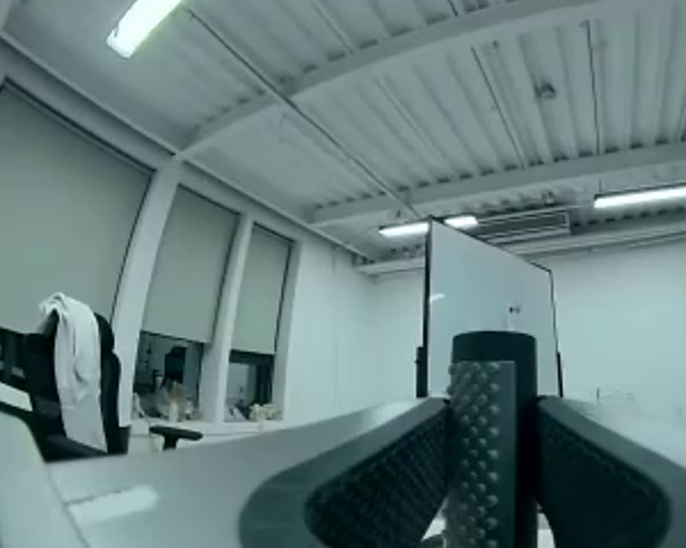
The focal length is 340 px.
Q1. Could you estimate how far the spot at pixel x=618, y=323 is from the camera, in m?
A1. 2.96 m

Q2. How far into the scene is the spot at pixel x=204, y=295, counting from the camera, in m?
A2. 3.62 m

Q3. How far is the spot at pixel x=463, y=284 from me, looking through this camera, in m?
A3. 1.46 m

